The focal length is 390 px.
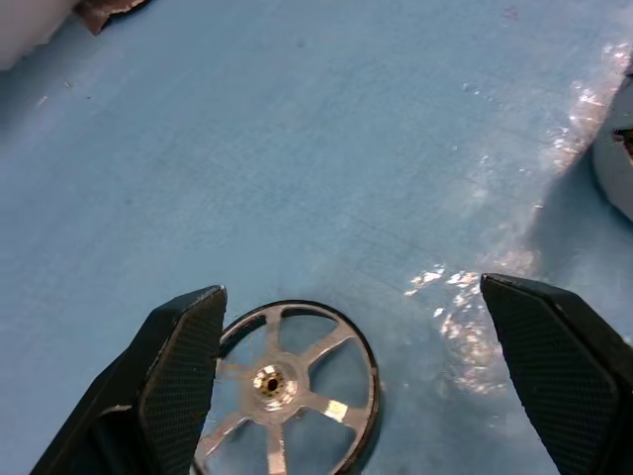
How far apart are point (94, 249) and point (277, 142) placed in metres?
0.132

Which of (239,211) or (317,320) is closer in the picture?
(317,320)

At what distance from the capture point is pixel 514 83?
0.710 ft

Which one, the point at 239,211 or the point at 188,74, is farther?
the point at 188,74

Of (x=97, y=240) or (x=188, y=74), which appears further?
(x=188, y=74)

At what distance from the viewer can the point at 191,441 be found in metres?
0.076

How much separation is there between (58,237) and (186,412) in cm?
22.9

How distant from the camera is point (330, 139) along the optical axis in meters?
0.231

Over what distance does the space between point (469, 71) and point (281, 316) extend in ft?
0.579

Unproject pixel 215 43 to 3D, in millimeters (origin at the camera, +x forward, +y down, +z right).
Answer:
(283, -145, -75)

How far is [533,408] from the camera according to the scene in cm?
8.1

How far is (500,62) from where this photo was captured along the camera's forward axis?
0.223 meters

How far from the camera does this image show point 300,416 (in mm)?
168

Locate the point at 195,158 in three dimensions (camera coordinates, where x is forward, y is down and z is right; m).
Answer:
(0.248, -0.052, -0.078)

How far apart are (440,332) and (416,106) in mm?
130

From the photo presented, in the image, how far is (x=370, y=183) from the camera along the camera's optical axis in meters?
0.214

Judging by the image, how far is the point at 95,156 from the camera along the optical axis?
10.58 inches
